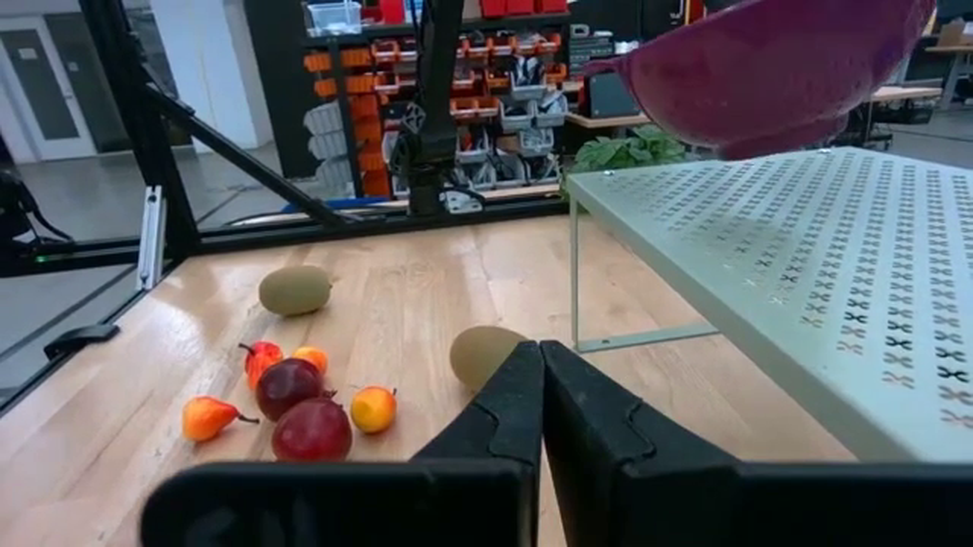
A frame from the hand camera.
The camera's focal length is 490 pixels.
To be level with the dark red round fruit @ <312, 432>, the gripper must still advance 5.8 in.
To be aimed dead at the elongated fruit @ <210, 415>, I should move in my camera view down.
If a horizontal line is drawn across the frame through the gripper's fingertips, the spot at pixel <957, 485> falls below it.
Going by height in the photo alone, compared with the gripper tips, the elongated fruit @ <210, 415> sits lower.
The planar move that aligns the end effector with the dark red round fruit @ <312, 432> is 4.6 in left and 5.4 in down.
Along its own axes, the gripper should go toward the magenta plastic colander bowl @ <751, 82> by 4.0 in right and 2.4 in up.
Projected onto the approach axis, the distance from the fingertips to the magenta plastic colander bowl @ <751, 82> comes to 5.1 in.
